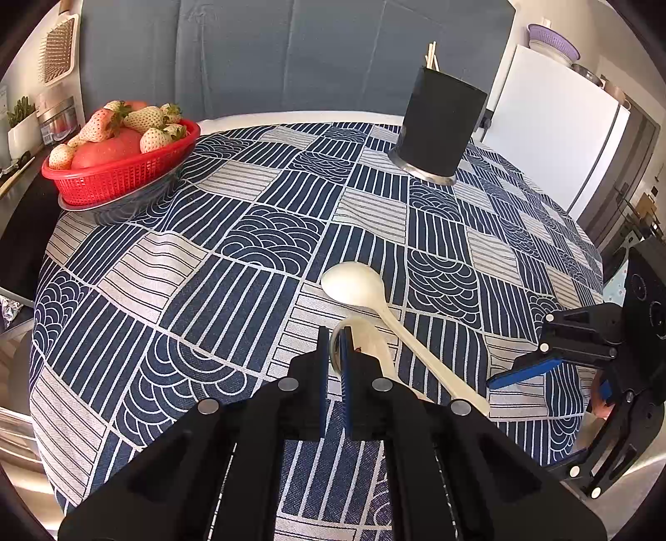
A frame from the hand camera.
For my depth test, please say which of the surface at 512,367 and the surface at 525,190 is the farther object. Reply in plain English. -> Of the surface at 512,367 and the surface at 525,190, the camera is farther from the surface at 525,190.
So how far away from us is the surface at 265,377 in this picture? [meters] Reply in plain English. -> The range from the camera to the surface at 265,377 is 0.131 m.
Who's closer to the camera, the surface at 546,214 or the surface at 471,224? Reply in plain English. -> When the surface at 546,214 and the surface at 471,224 are compared by distance to the camera, the closer is the surface at 471,224.
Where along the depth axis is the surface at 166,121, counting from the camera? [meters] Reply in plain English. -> The distance between the lens and the surface at 166,121 is 0.181 m.
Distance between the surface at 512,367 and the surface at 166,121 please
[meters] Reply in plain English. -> In the real scene, the surface at 512,367 and the surface at 166,121 are separated by 0.363 m, point to point.
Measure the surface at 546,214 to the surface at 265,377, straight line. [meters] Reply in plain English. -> The direct distance between the surface at 546,214 and the surface at 265,377 works out to 0.621 m.
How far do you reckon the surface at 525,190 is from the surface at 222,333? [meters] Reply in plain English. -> The 3D distance between the surface at 525,190 and the surface at 222,333 comes to 0.670 m.
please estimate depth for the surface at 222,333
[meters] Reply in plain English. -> The distance between the camera and the surface at 222,333 comes out to 0.142 m.
